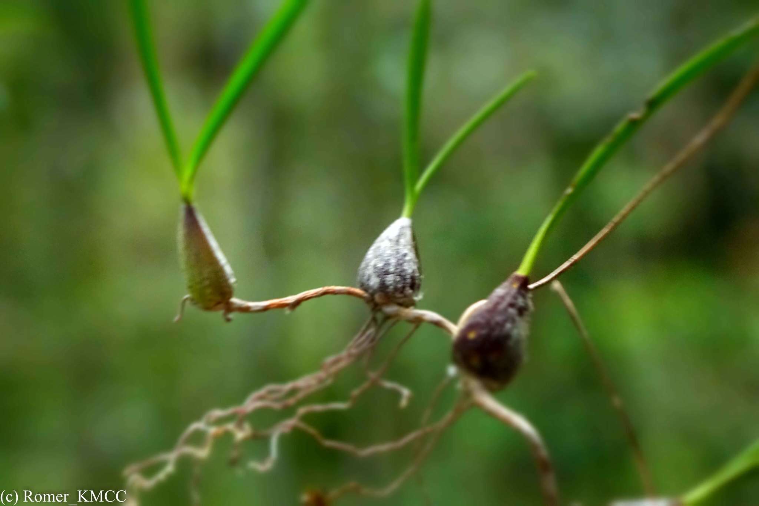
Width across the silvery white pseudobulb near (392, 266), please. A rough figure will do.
1 cm
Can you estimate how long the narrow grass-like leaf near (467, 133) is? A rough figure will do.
3 cm
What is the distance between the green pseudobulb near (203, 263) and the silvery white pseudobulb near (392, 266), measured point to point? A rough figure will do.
3 cm
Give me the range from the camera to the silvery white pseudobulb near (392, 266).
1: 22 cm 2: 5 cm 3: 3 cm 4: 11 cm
4
